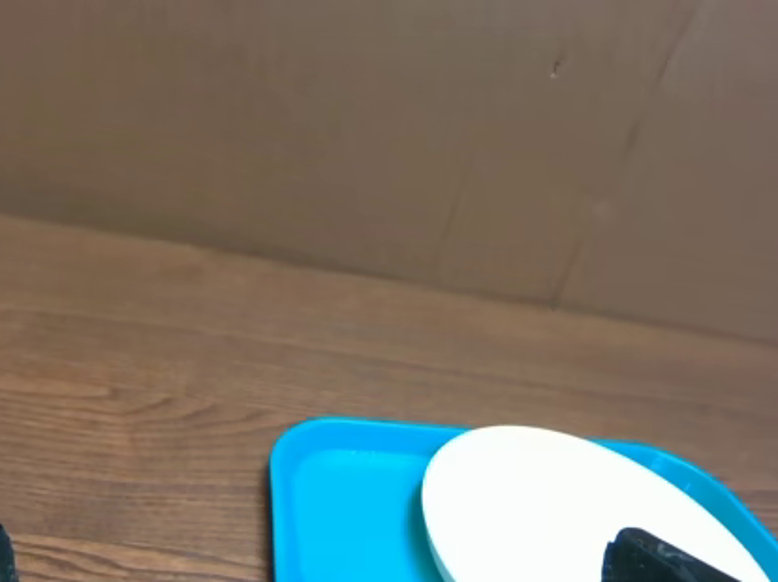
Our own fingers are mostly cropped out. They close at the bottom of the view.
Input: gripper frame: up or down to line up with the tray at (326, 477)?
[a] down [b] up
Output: [a] down
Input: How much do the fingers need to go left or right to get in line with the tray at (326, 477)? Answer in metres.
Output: Right by 0.010 m
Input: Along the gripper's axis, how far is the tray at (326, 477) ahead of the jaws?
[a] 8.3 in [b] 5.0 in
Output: [a] 8.3 in
